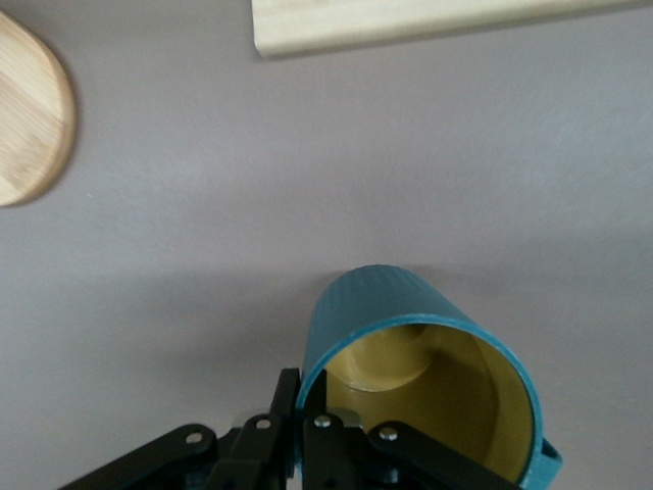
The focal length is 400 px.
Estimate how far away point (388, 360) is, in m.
0.223
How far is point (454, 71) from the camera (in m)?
0.242
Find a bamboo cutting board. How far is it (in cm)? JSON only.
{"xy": [37, 106], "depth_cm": 27.1}
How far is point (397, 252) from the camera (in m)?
0.256
